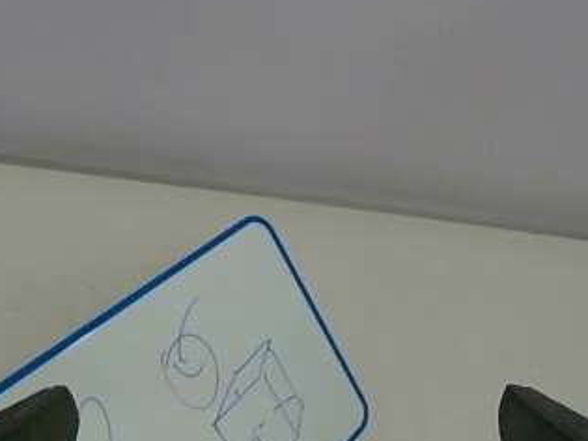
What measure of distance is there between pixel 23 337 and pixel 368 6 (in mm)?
462

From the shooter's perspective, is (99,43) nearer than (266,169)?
Yes

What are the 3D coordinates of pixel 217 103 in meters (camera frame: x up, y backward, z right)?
(0.126, -0.829, -0.084)

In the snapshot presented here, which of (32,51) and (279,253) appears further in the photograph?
(32,51)

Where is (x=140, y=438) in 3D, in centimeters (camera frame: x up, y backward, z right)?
(-14.3, -47.0, -10.1)

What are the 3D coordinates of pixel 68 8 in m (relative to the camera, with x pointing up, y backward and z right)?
(0.208, -0.757, -0.225)

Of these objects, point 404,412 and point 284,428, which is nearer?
point 284,428

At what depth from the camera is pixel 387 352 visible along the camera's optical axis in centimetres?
71.2

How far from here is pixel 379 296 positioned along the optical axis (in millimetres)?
773

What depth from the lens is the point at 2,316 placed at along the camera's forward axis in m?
0.659

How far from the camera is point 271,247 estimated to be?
588 millimetres

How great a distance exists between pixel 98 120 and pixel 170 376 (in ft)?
1.394

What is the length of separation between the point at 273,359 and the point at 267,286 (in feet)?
0.189

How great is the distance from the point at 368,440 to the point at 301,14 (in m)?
0.425

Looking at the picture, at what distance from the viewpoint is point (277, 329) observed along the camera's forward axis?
0.573 m

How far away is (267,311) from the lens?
57.1cm

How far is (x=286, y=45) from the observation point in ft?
2.585

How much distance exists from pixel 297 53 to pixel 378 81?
93 millimetres

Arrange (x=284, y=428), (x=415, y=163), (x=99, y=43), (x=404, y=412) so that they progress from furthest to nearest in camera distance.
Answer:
1. (x=415, y=163)
2. (x=99, y=43)
3. (x=404, y=412)
4. (x=284, y=428)

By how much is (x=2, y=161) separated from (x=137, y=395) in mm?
481

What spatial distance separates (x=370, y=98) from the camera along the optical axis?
32.64 inches

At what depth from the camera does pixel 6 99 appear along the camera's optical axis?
0.818 meters

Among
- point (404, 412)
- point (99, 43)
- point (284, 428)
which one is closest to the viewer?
point (284, 428)
